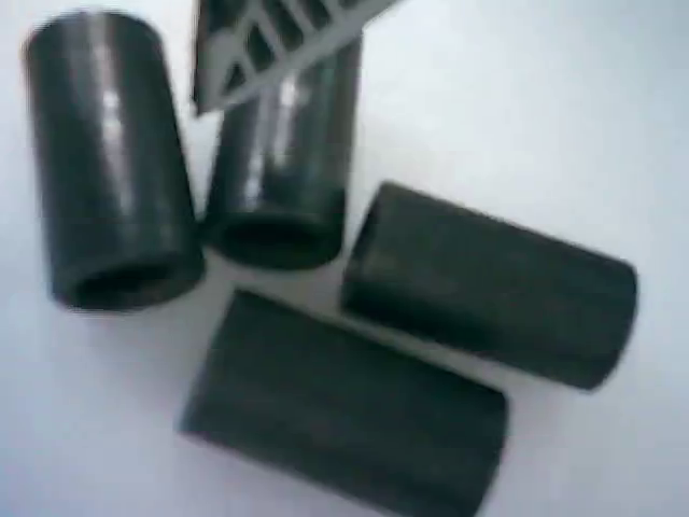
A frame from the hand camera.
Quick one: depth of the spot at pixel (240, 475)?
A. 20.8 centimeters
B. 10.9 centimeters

A

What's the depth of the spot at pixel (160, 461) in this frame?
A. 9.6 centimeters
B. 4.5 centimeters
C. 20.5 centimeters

C

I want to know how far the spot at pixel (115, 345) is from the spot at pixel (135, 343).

0.8 centimeters

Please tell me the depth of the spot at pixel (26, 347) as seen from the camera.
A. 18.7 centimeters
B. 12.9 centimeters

A

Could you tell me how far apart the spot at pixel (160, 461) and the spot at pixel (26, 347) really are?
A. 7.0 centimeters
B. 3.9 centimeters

A

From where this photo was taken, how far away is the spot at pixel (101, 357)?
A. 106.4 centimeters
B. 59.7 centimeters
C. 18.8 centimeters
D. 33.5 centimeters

C

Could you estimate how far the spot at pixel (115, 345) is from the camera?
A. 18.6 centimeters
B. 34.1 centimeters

A

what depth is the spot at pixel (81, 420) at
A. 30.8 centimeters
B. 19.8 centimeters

B

